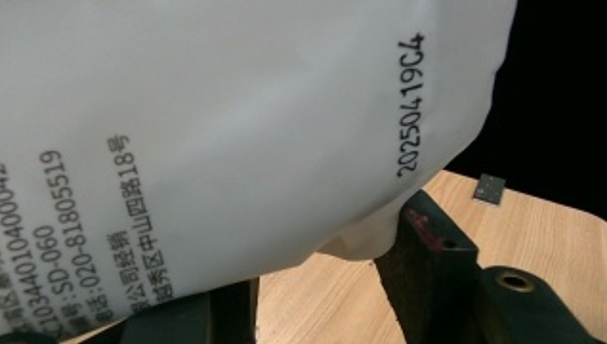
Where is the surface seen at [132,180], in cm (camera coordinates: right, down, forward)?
(-2.3, 0.1, 5.5)

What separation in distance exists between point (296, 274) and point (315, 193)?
204 millimetres

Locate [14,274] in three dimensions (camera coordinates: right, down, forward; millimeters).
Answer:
(-40, 14, 54)

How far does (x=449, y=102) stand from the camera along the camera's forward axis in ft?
0.21

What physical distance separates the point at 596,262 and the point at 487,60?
0.966 feet

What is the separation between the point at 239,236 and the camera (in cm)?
6.1

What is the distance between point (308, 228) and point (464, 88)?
0.03 meters

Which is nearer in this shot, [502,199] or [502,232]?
[502,232]

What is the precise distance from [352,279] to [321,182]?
207 millimetres

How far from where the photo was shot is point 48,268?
0.182 ft

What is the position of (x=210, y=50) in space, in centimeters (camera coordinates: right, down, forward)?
(-1.2, -1.6, 5.3)

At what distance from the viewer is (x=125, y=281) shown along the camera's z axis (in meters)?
0.06

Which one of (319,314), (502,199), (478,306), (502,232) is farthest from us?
(502,199)

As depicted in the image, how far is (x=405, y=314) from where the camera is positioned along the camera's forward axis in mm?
82

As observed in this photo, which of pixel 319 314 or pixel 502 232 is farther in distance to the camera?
pixel 502 232

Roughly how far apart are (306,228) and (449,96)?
0.03m

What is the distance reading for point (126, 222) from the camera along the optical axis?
0.06 m

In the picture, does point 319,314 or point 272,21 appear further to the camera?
point 319,314

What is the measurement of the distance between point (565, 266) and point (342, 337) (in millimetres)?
172

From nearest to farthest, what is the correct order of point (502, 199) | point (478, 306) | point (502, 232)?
1. point (478, 306)
2. point (502, 232)
3. point (502, 199)

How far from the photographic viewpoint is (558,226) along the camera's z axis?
32.6 cm

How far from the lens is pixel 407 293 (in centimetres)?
8.1

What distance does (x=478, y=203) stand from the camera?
13.58 inches
